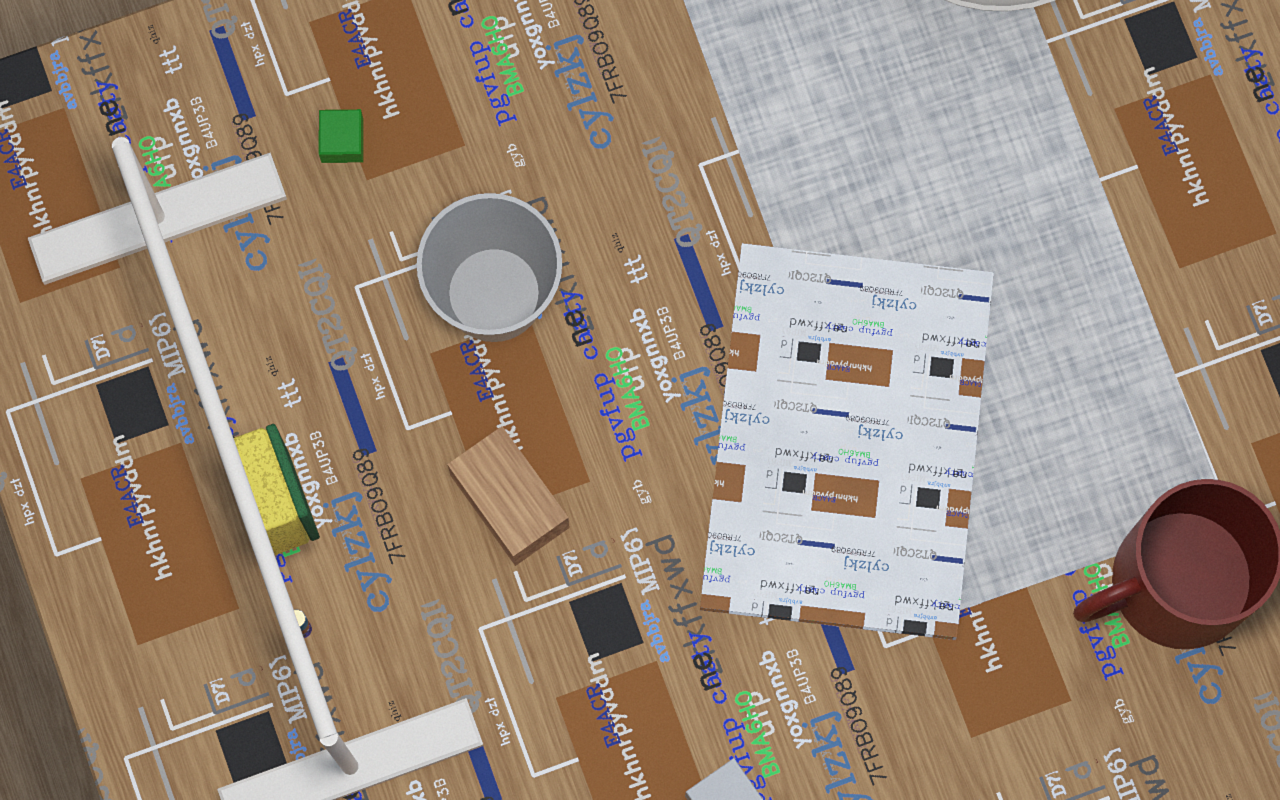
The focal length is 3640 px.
camera to pixel <92, 609> distance pls
No need to be exact.
7 feet
What's the 3D distance the sponge at <276, 489> to the block at <341, 136>? No need to be exact.
1 foot
Tell me the distance from the viewpoint to pixel <344, 238>. No need to be exact.
7 feet
what is distance between pixel <344, 238> and the book at <847, 442>
No need to be exact.
1 foot
Estimate depth: the sponge at <276, 489>. No need to be exact.
7 feet
How far from the camera would you say the block at <341, 136> is? No need to be exact.
7 feet
